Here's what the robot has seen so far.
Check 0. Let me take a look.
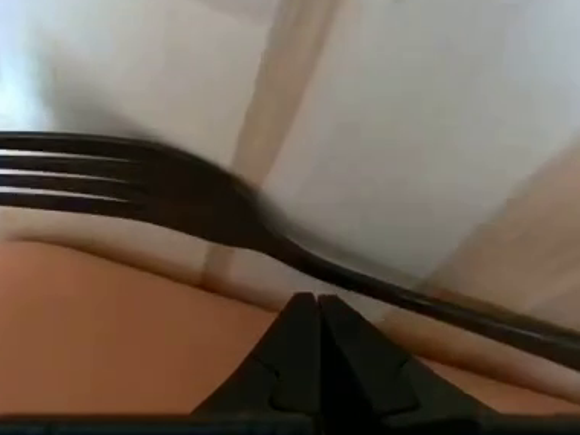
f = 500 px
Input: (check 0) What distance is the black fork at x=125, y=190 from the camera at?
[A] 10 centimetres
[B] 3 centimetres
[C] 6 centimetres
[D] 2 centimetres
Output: A
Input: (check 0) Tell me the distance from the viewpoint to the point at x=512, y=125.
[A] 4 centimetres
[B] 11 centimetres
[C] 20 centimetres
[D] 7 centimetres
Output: D
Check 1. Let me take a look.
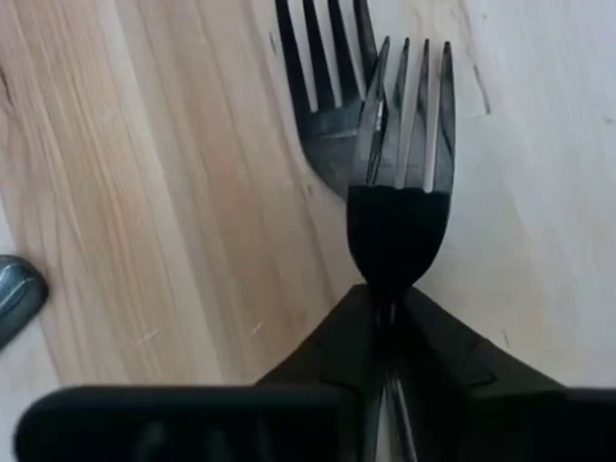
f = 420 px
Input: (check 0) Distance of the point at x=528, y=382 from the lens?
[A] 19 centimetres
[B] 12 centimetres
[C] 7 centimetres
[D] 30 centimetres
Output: B
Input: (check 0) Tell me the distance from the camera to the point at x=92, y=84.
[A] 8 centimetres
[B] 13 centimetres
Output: A
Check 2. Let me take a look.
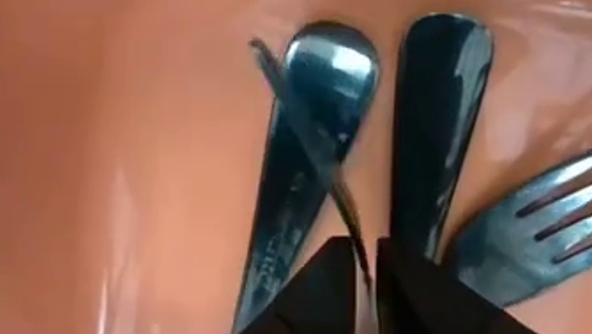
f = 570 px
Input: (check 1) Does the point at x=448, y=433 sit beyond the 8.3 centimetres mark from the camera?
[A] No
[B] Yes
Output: A
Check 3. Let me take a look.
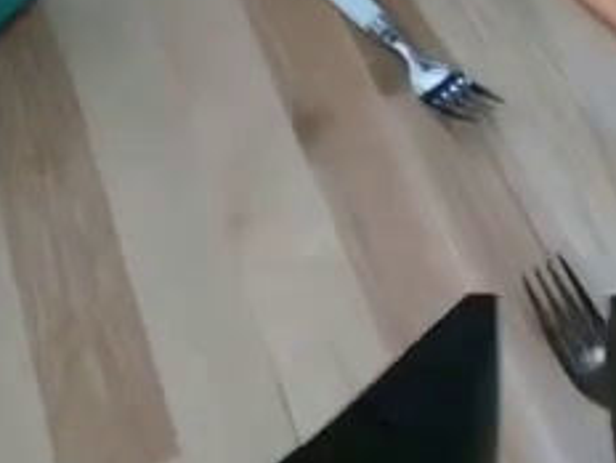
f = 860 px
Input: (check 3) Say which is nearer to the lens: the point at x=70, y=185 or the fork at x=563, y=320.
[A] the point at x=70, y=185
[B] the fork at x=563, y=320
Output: B
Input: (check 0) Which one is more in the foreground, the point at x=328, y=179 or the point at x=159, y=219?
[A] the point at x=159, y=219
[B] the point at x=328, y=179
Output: B
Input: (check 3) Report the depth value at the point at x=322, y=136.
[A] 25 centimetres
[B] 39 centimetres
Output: B
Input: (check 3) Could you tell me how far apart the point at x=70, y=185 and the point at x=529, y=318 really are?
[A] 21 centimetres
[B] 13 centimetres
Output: A
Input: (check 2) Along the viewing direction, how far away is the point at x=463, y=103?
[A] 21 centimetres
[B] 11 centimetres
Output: B
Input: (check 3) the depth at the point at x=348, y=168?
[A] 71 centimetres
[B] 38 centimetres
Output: B
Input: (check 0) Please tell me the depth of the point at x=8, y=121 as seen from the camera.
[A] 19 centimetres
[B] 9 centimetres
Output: B
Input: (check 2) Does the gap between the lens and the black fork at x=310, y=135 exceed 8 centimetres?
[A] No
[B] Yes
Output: B
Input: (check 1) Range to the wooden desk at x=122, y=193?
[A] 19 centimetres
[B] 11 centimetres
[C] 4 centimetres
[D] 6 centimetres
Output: B
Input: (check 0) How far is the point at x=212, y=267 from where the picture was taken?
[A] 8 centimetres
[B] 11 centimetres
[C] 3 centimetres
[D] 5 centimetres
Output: B
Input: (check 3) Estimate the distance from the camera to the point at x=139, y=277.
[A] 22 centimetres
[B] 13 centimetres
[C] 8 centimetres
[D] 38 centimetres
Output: D
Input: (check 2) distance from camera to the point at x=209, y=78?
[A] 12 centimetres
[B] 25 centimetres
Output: A
